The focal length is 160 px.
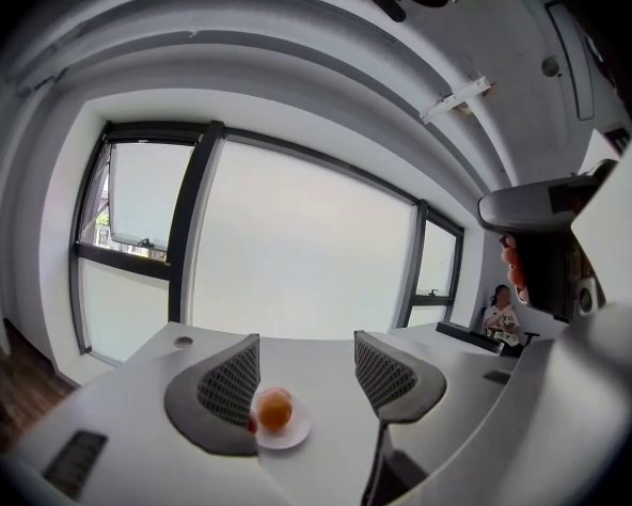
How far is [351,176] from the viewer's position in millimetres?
1066

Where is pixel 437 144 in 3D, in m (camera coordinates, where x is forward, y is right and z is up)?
(0.843, 0.832, 0.740)

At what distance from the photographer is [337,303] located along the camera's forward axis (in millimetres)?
1104

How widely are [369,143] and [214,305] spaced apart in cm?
125.7

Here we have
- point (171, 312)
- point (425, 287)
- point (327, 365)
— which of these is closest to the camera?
point (327, 365)

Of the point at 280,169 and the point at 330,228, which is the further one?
the point at 330,228

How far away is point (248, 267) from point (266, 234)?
218 mm

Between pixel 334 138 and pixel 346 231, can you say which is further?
pixel 346 231

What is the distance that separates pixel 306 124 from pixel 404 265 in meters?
1.28

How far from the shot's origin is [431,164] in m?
0.92

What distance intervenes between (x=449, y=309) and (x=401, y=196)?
150.5 centimetres

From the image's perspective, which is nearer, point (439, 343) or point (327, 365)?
point (327, 365)

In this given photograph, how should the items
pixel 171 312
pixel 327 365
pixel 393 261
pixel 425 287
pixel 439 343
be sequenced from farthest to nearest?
pixel 425 287, pixel 393 261, pixel 439 343, pixel 171 312, pixel 327 365

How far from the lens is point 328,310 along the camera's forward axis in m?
1.08

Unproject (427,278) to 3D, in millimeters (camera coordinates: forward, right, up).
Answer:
(1410, 1096, -241)

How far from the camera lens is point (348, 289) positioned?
3.704 ft

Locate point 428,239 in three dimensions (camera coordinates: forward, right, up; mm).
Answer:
(1370, 1070, 130)

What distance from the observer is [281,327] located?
965mm

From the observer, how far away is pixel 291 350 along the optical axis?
0.52m

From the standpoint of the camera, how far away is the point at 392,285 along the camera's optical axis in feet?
4.24

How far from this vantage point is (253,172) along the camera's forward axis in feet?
2.79

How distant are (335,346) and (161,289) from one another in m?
0.96

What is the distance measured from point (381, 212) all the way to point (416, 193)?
1.157ft
